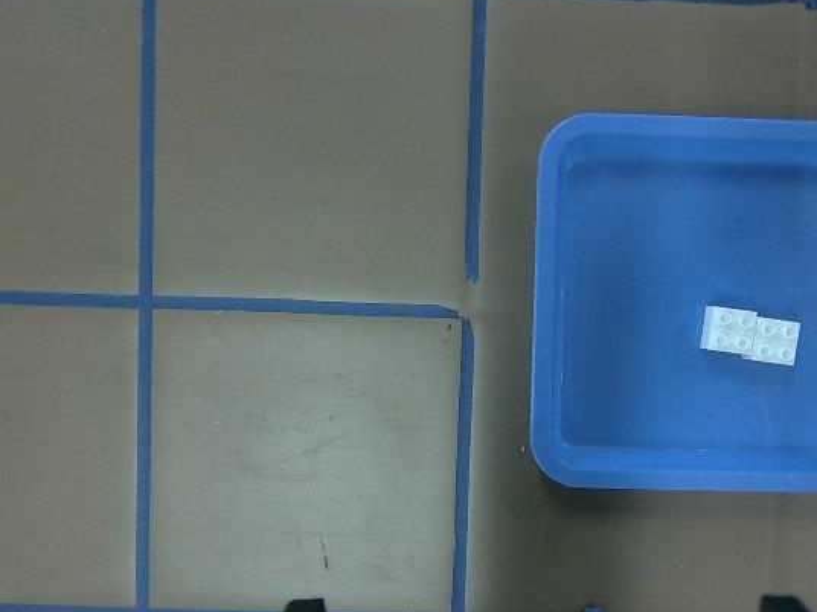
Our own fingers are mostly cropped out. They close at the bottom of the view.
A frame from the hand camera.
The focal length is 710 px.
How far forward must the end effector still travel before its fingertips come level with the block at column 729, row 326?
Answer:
Roughly 36.6 centimeters.
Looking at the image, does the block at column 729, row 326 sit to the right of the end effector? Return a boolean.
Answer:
True
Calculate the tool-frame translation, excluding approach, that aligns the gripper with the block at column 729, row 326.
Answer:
Right: 15.9 centimeters / up: 3.5 centimeters.
